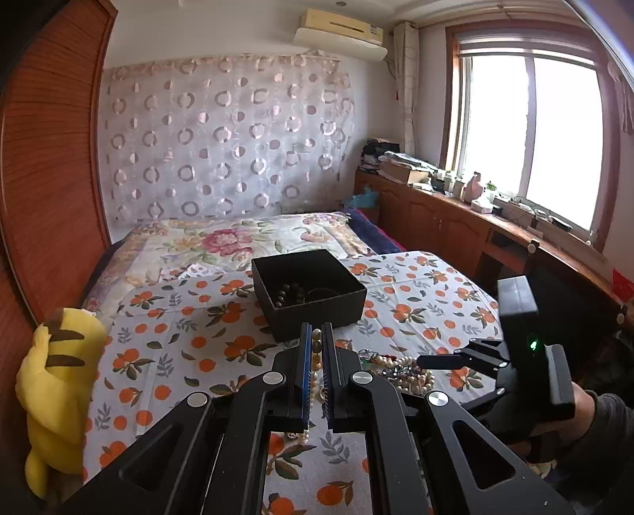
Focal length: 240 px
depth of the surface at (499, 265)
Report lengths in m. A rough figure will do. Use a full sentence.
In this image, the depth of the surface at (499, 265) is roughly 1.4 m.
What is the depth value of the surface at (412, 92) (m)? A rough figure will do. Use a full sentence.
The depth at the surface at (412, 92) is 1.7 m.
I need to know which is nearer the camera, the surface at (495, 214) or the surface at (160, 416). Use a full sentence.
Between the surface at (495, 214) and the surface at (160, 416), the lens is nearest to the surface at (160, 416).
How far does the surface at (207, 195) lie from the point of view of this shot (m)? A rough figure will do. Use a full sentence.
The z-distance from the camera to the surface at (207, 195) is 1.9 m.
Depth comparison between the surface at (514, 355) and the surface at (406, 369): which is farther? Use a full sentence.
Seen from the camera, of the surface at (514, 355) and the surface at (406, 369) the further one is the surface at (406, 369).
